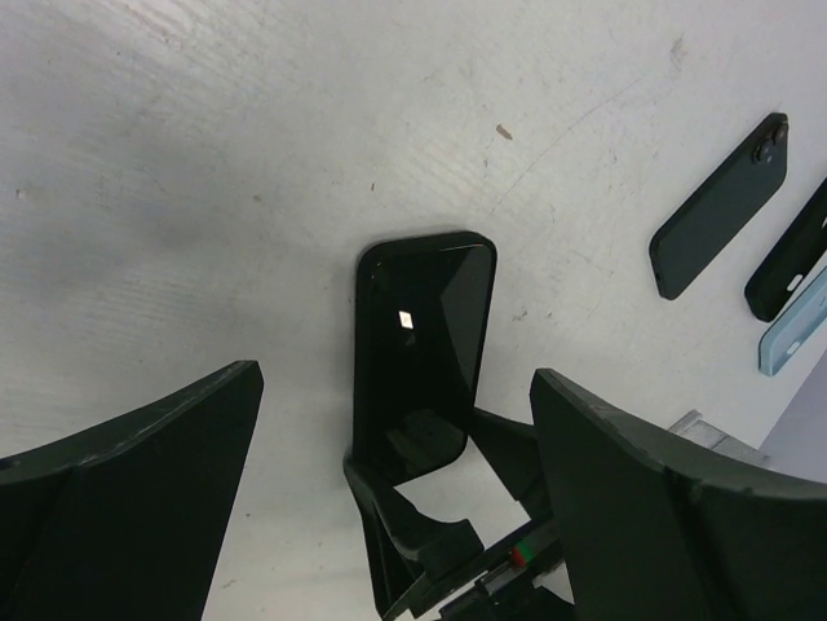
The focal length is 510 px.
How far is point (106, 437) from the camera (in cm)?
8.8
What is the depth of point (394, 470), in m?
0.300
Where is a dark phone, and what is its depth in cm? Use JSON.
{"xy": [423, 287], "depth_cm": 25.3}
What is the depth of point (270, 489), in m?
0.266
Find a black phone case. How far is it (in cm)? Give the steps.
Position in the image: (751, 175)
Opposite edges: (655, 277), (786, 136)
Size in pixels = √((786 - 655)² + (277 - 136)²) = 192 px
Physical size ≈ 14.9 cm
Distance from the camera = focal length × physical size / size in pixels = 510 × 14.9 / 192 = 39.6 cm
